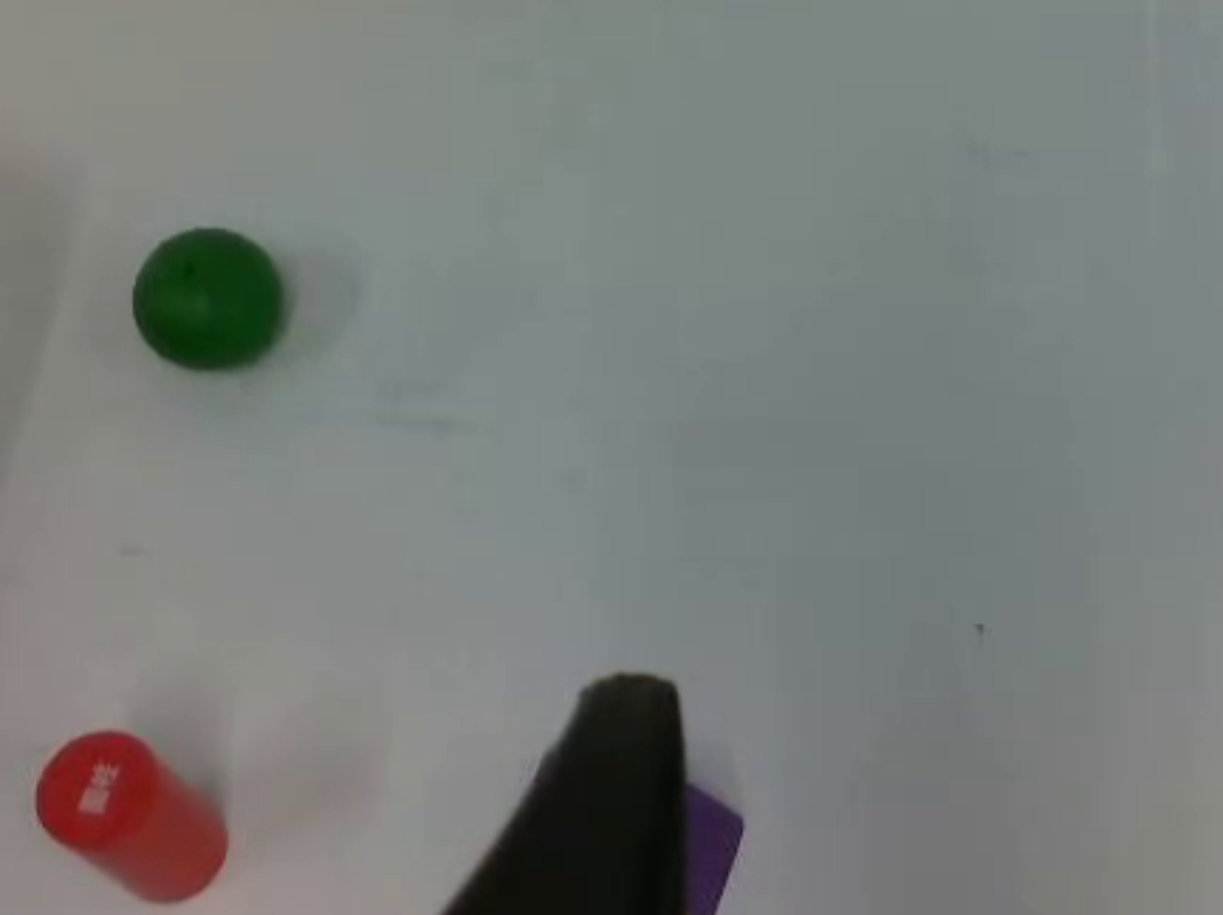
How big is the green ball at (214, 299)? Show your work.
Real size: about 4.4 cm
Opposite edges: (134, 299), (283, 299)
Apparent size = 283 - 134 = 149 px
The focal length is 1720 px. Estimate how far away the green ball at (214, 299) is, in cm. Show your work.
Distance = focal length * real size / apparent size = 1720 * 4.4 / 149 = 50.8 cm
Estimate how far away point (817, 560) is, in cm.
51.0
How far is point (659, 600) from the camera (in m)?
0.504
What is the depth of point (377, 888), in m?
0.461
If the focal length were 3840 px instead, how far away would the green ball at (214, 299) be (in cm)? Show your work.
Distance = focal length * real size / apparent size = 3840 * 4.4 / 149 = 113.4 cm
